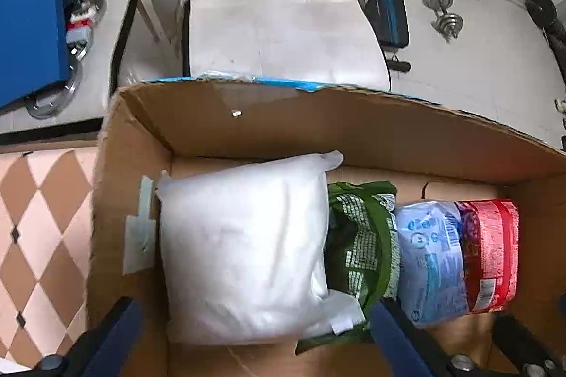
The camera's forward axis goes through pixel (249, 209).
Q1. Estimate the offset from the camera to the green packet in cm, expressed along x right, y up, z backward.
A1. (6.4, -1.9, -16.9)

